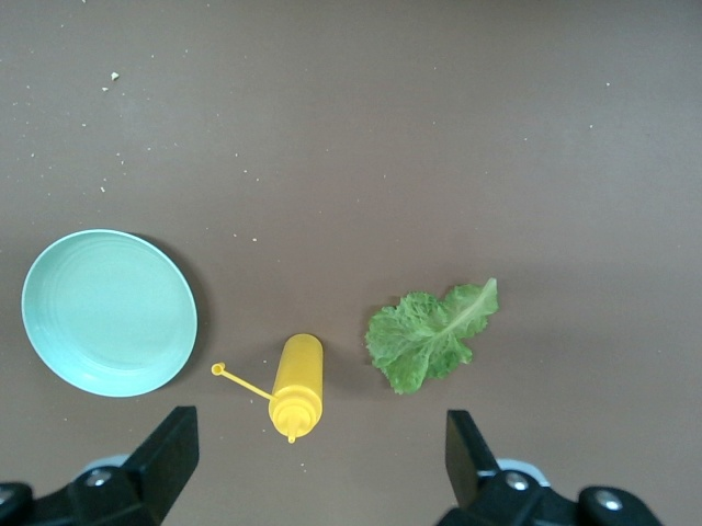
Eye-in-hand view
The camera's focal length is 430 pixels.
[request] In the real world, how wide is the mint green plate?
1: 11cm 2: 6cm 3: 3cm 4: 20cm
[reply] 4
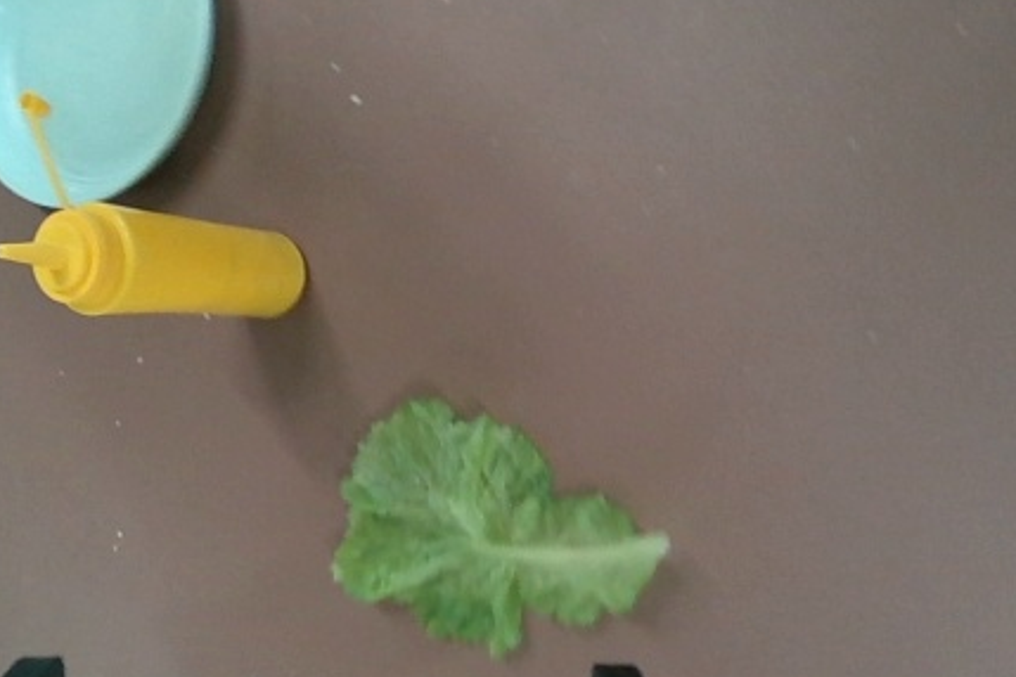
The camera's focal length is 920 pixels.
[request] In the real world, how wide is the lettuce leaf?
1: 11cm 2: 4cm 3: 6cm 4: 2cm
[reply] 1
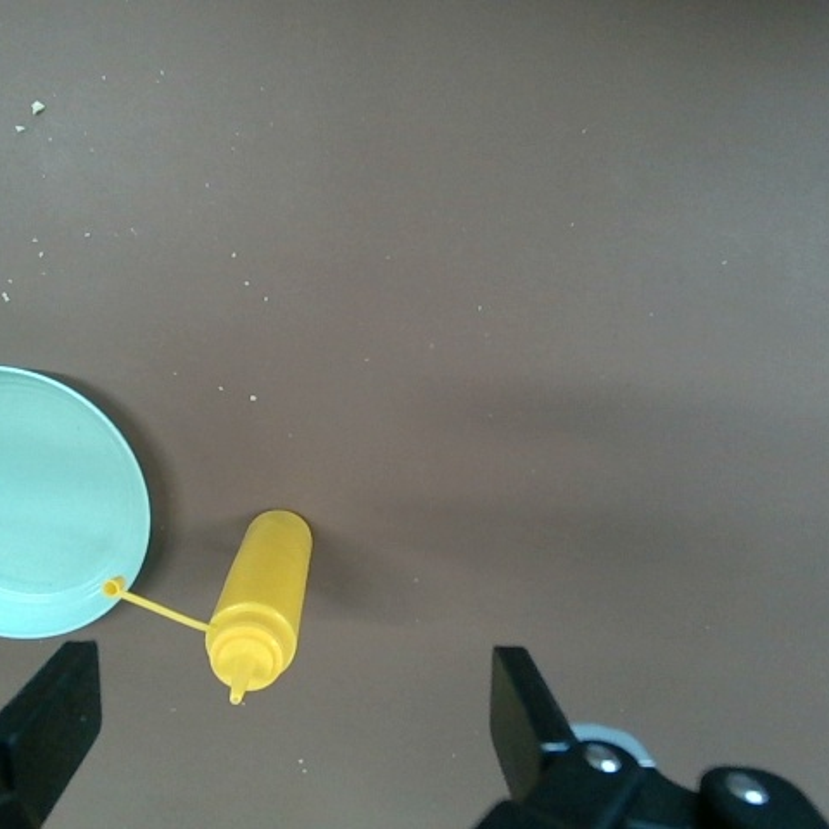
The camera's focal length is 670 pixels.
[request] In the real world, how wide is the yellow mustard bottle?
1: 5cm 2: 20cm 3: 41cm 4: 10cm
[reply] 1
